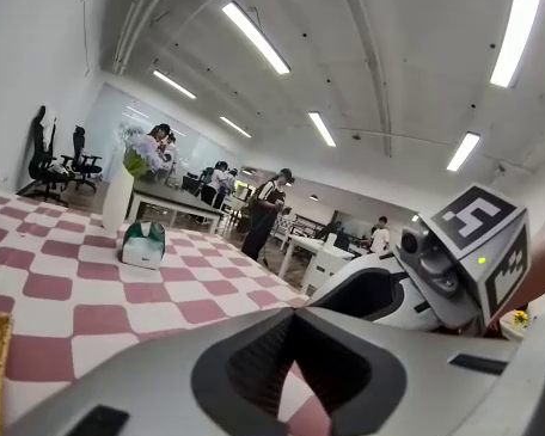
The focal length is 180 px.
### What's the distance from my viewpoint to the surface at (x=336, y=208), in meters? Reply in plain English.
It's about 4.95 meters away.

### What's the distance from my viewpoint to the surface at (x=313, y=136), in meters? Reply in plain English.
It's about 4.90 meters away.

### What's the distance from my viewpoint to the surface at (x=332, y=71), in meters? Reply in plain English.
It's about 2.45 meters away.

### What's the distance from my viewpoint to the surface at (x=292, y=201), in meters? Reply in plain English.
It's about 5.57 meters away.

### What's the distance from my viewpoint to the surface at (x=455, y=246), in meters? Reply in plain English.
It's about 0.09 meters away.

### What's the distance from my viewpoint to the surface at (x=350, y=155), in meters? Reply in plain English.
It's about 4.42 meters away.

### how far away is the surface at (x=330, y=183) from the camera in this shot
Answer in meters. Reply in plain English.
Maybe 4.68 meters.

